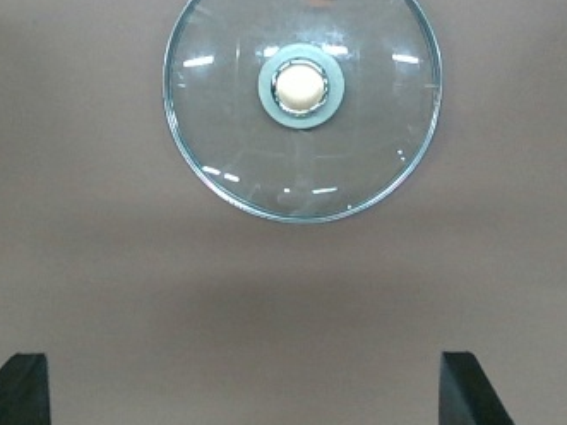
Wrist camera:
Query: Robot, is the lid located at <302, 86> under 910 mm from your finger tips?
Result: Yep.
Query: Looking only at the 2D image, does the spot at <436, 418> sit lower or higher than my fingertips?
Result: Lower.
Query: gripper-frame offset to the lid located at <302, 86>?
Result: Right 21 mm, up 54 mm and forward 372 mm.
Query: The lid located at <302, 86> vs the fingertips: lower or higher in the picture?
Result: Higher.
